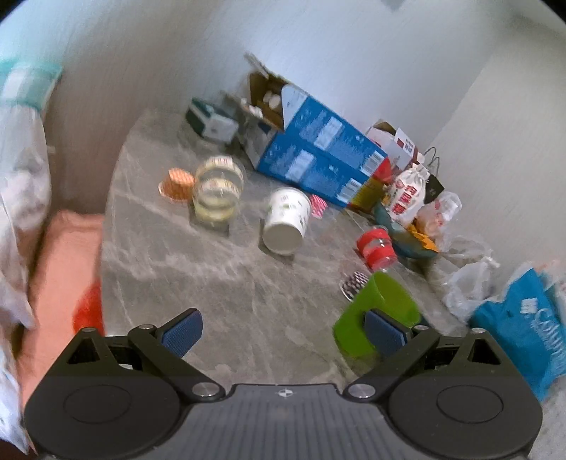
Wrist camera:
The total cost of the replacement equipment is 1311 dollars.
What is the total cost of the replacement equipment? 1311 dollars
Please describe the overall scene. A grey tabletop holds an assortment of items, including a blue cardboard box, several cylindrical containers and a bright green cylindrical object. Colourful packaging and plastic bags are gathered along the right side. Black mechanical parts occupy the bottom of the view.
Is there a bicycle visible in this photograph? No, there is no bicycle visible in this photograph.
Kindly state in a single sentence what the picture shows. The picture shows a grey table with various containers, a box and packaged items on it, viewed from above a black gripper.
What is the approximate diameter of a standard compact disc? A standard compact disc is approximately 12 centimetres in diameter.
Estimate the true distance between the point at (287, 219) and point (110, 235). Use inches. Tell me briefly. 8.0 in
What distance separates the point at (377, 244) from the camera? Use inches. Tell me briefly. About 18.8 in from the camera.
